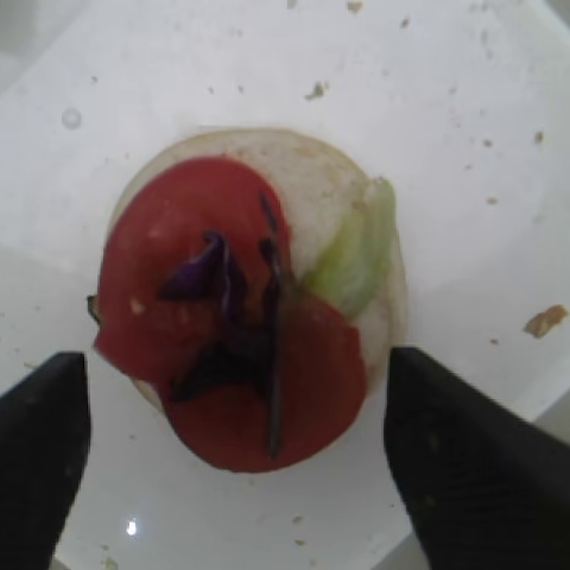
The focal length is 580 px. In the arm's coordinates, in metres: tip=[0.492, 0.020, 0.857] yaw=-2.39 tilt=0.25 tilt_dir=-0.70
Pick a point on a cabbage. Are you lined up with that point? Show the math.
Cabbage: at (229, 327)
Where the gripper would land: (240, 346)
Gap right in the image ≈ -0.003 m
Gap up in the image ≈ 0.006 m
Image right, in the arm's axes = (cos(yaw), sin(yaw)) = (cos(-2.39), sin(-2.39)) = (-0.731, -0.683)
Image up, in the arm's axes = (-sin(yaw), cos(yaw)) = (0.683, -0.731)
Move = gap right × image right + gap up × image up = -0.003 × (-0.731, -0.683) + 0.006 × (0.683, -0.731) = (0.006, -0.002) m
Target = tip + move = (0.492, 0.020) + (0.006, -0.002) = (0.498, 0.018) m
Distance to move = √(0.006² + (-0.002)²) = 0.006 m
Lined up (within 0.02 m)? 0.006 < 0.02, so yes
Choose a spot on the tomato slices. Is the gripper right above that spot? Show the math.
Tomato slices: at (223, 425)
Where the gripper would land: (240, 346)
Gap right in the image ≈ -0.005 m
Gap up in the image ≈ -0.023 m
Image right, in the arm's axes = (cos(yaw), sin(yaw)) = (cos(-2.39), sin(-2.39)) = (-0.731, -0.683)
Image up, in the arm's axes = (-sin(yaw), cos(yaw)) = (0.683, -0.731)
Move = gap right × image right + gap up × image up = -0.005 × (-0.731, -0.683) + (-0.023) × (0.683, -0.731) = (-0.012, 0.020) m
Target = tip + move = (0.492, 0.020) + (-0.012, 0.020) = (0.480, 0.040) m
Distance to move = √((-0.012)² + 0.020²) = 0.023 m
Lined up (within 0.02 m)? 0.023 ≥ 0.02, so no
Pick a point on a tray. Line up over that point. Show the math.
Tray: at (469, 143)
Where the gripper would land: (240, 346)
Gap right in the image ≈ 0.067 m
Gap up in the image ≈ 0.055 m
Image right, in the arm's axes = (cos(yaw), sin(yaw)) = (cos(-2.39), sin(-2.39)) = (-0.731, -0.683)
Image up, in the arm's axes = (-sin(yaw), cos(yaw)) = (0.683, -0.731)
Move = gap right × image right + gap up × image up = 0.067 × (-0.731, -0.683) + 0.055 × (0.683, -0.731) = (-0.011, -0.086) m
Target = tip + move = (0.492, 0.020) + (-0.011, -0.086) = (0.481, -0.066) m
Distance to move = √((-0.011)² + (-0.086)²) = 0.087 m
Lined up already (within 0.02 m)? 0.087 ≥ 0.02, so no
